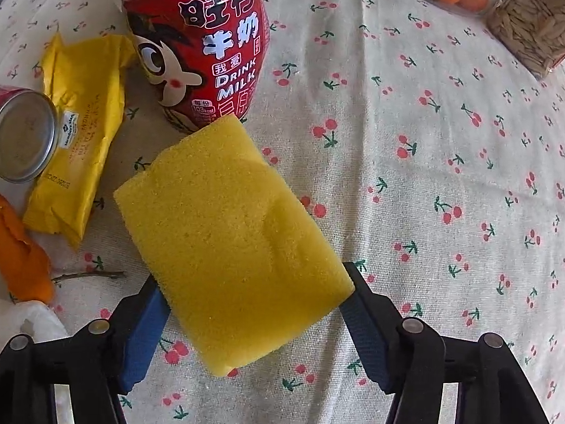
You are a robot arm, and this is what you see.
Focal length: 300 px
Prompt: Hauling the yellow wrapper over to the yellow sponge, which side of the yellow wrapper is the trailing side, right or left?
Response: left

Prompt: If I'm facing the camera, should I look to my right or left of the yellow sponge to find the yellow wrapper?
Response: right

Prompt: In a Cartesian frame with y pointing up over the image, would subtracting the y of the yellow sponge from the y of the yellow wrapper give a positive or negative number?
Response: positive

